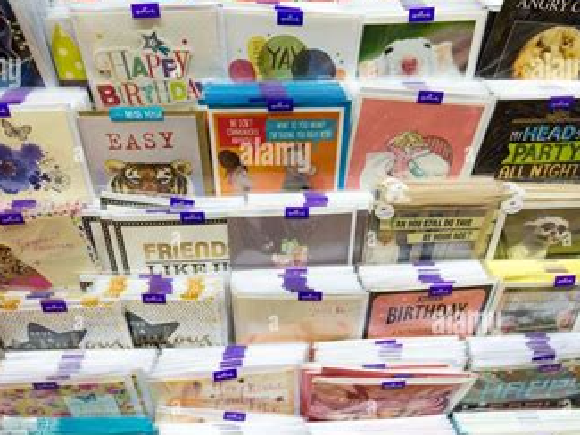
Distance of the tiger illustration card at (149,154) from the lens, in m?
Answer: Around 0.835 m.
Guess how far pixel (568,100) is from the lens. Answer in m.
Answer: Its depth is about 0.792 m.
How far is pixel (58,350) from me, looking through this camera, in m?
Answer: It's 0.956 m away.
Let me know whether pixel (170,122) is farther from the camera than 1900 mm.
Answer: no
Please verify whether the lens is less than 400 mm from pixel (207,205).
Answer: no
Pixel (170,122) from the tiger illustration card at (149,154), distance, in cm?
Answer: 5.5 cm
